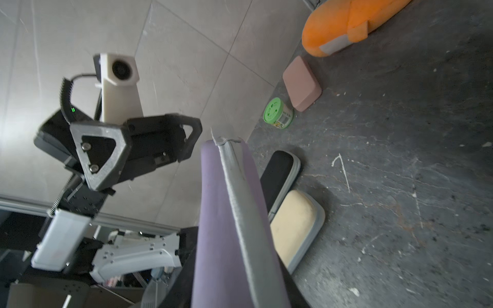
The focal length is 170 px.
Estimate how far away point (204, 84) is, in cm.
61.2
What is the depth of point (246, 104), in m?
0.678
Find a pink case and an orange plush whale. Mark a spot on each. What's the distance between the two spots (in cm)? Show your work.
Pink case: at (303, 88), depth ~ 42.0 cm
Orange plush whale: at (341, 22), depth ~ 32.8 cm
Offset in the image plane ~ 9.1 cm
Depth offset = 42.0 - 32.8 = 9.2 cm
Distance = sqrt(offset in the image plane**2 + depth offset**2) = sqrt(9.1**2 + 9.2**2) = 12.9 cm
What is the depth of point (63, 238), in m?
0.290
